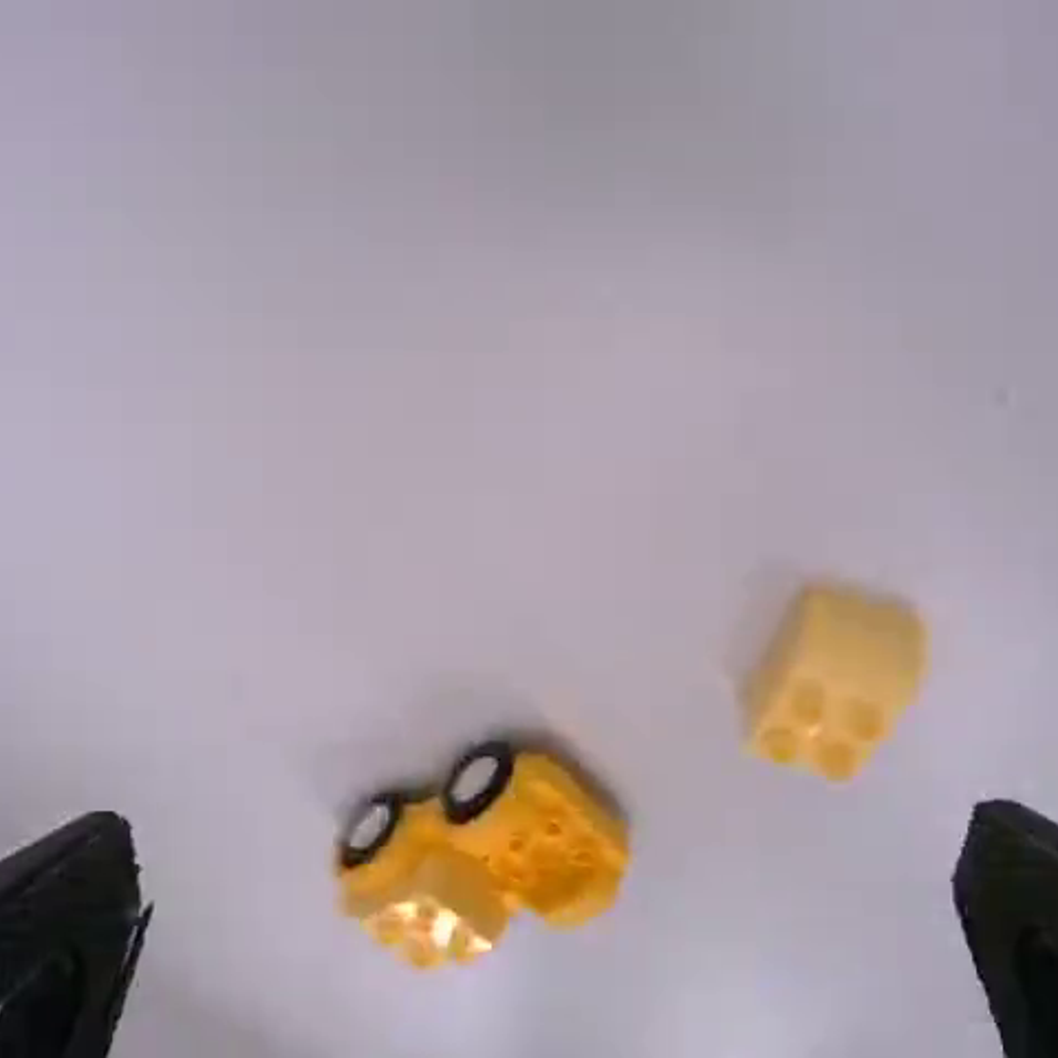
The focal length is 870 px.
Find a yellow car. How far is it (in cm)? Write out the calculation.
Position in the image: (439, 869)
Edge pixels: (342, 896), (605, 808)
Size in the image = √((605 − 342)² + (896 − 808)²) = 277 px
Actual size ≈ 8.9 cm
Depth = focal length × actual size ÷ size in the image = 870 × 8.9 ÷ 277 = 28.0 cm
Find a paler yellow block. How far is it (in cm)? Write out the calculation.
Position in the image: (840, 671)
Edge pixels: (787, 764), (884, 599)
Size in the image = √((884 − 787)² + (764 − 599)²) = 191 px
Actual size ≈ 5.2 cm
Depth = focal length × actual size ÷ size in the image = 870 × 5.2 ÷ 191 = 23.7 cm
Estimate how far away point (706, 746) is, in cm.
26.7
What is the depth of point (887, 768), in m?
0.262
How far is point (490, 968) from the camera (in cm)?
35.3
